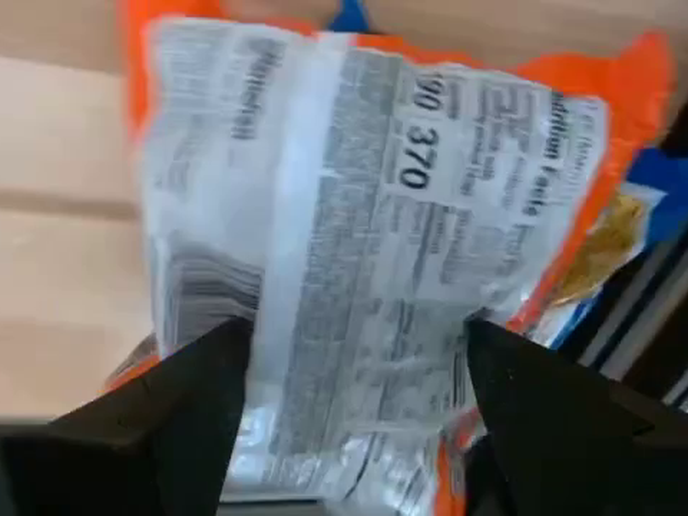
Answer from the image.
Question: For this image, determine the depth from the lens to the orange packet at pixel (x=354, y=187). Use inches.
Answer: About 3.6 inches.

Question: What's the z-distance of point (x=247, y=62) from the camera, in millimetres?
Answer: About 88 millimetres.

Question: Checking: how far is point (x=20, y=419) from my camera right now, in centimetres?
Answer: About 17.9 centimetres.

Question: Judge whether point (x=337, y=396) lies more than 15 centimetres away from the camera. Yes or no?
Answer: No.

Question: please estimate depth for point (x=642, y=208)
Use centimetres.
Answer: About 13.9 centimetres.

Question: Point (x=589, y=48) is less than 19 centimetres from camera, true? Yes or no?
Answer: Yes.

